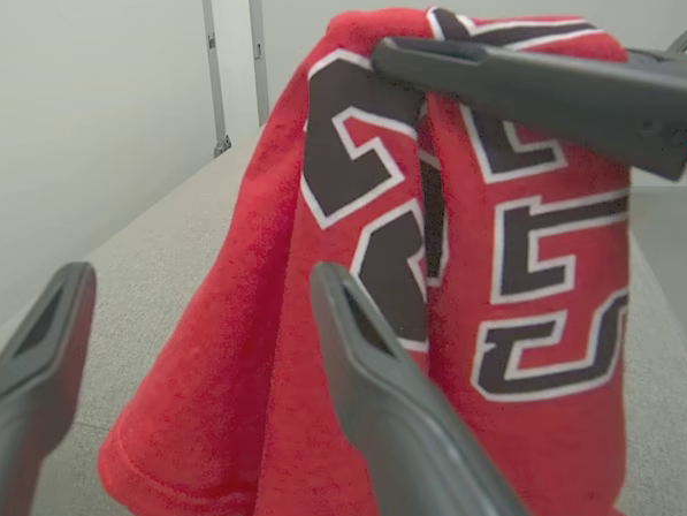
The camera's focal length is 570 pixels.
Prompt: Next: point (147, 300) or point (79, 141), which is closer to the camera? Tell me briefly.
Response: Looks like point (147, 300).

Prompt: Find which of point (47, 326) and point (226, 92) lies farther from the camera. Tell me briefly.
Response: Point (226, 92).

Prompt: Is point (230, 52) less than 200cm away from where the picture was taken? Reply YES or NO.
Response: YES.

Prompt: Less than 90cm from the camera: is that where point (173, 62) is? Reply YES or NO.
Response: NO.

Prompt: distance camera point (50, 128)
Use cm. Tell me briefly.
Response: Its depth is about 82.2cm.

